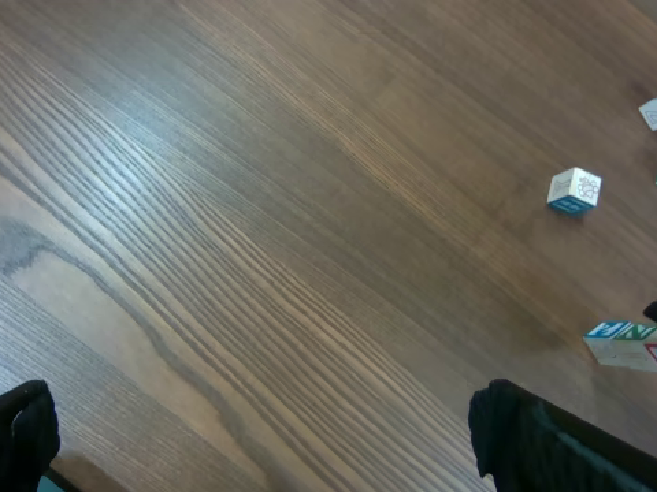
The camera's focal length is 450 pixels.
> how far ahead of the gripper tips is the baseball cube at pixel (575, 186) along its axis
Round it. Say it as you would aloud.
Thirty-three centimetres.
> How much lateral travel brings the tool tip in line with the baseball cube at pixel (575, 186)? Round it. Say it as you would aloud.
Right: twenty-nine centimetres.
